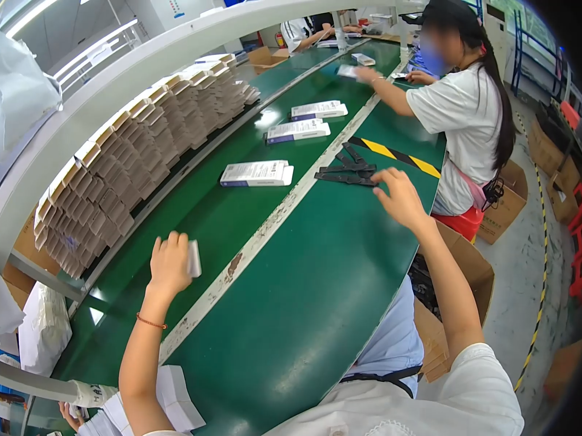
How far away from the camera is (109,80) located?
154mm

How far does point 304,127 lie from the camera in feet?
2.303

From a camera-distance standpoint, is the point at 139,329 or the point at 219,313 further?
the point at 219,313

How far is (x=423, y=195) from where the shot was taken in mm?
490

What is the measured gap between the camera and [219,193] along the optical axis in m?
0.650

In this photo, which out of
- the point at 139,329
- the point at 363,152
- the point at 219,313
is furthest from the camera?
the point at 363,152

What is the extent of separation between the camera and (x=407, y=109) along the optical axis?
0.583 m

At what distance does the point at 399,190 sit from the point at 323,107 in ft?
1.808

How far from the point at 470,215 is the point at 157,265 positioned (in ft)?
3.729

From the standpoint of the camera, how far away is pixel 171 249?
35.1 centimetres

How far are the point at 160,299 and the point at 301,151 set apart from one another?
0.568 meters

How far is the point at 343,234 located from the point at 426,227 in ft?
0.695

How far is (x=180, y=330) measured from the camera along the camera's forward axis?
40.8cm

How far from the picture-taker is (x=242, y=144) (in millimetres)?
779

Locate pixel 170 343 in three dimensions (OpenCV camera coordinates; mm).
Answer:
(-261, 284, 391)

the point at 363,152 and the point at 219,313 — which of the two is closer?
the point at 219,313

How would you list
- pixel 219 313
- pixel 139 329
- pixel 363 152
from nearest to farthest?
pixel 139 329
pixel 219 313
pixel 363 152

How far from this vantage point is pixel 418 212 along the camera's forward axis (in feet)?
1.073

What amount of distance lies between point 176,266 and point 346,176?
0.448m

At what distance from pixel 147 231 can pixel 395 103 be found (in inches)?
36.55

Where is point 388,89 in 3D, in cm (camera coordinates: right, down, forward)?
(32.9, -41.6, 59.3)

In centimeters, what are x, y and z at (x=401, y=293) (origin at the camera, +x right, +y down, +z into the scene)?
(34.6, 22.5, 59.9)
